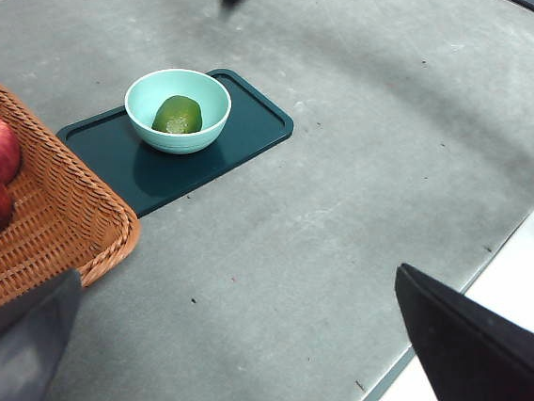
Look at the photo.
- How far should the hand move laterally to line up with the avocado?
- About 2.9 inches left.
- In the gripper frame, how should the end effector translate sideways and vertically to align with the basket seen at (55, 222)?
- It's 7.3 inches left and 4.8 inches down.
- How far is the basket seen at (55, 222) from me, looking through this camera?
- It's roughly 16.9 inches from the lens.
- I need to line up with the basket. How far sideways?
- Best guess: 7.3 inches left.
